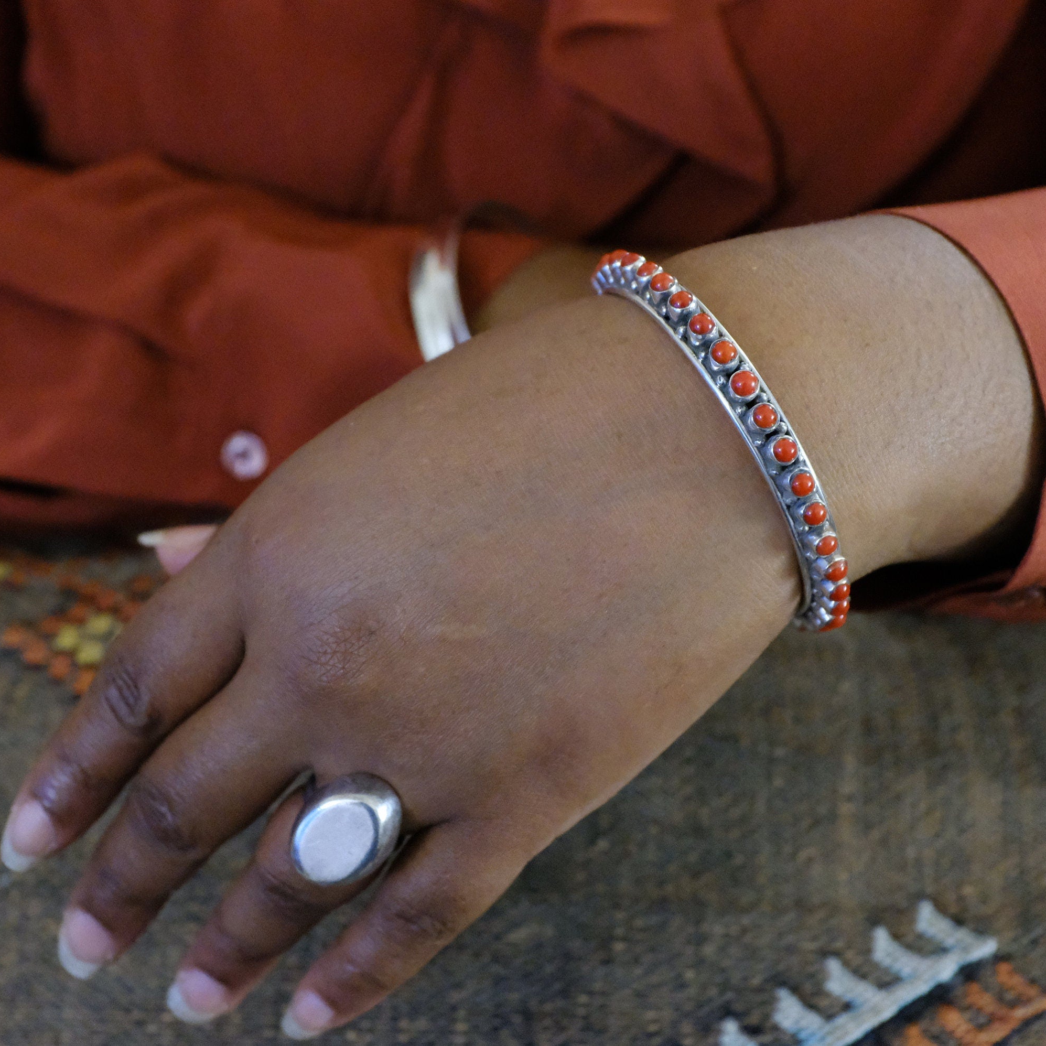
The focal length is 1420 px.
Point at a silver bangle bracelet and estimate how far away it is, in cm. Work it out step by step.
Position in the image: (748, 423)
Edges: (623, 250), (846, 618)
Size in pixels = sqrt((846 - 623)**2 + (618 - 250)**2) = 430 px
Real size ~ 6.4 cm
Depth = focal length * real size / size in pixels = 1420 * 6.4 / 430 = 21.1 cm
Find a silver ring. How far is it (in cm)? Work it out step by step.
Position in the image: (346, 829)
Edges: (302, 876), (388, 785)
Size in pixels = sqrt((388 - 302)**2 + (876 - 785)**2) = 125 px
Real size ~ 1.8 cm
Depth = focal length * real size / size in pixels = 1420 * 1.8 / 125 = 20.4 cm
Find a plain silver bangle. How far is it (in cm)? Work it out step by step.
Position in the image: (439, 293)
Edges: (434, 359), (443, 227)
Size in pixels = sqrt((443 - 434)**2 + (359 - 227)**2) = 132 px
Real size ~ 2.6 cm
Depth = focal length * real size / size in pixels = 1420 * 2.6 / 132 = 28.0 cm
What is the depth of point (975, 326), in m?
0.223
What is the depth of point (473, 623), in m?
0.206
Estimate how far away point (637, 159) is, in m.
0.305
